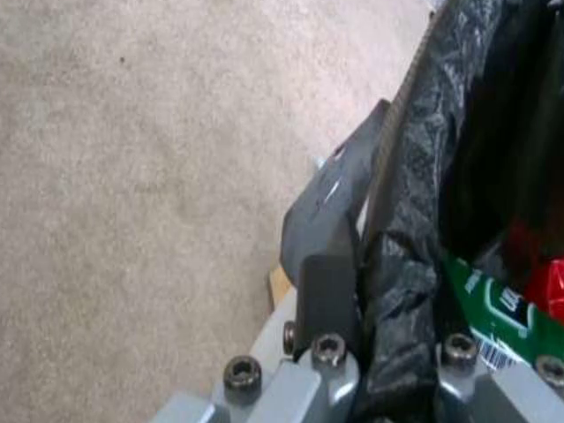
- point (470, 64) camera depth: 4.9 inches
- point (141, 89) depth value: 23.1 inches
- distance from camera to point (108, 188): 19.9 inches
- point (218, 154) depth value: 24.8 inches
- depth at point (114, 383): 17.0 inches
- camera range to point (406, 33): 52.5 inches
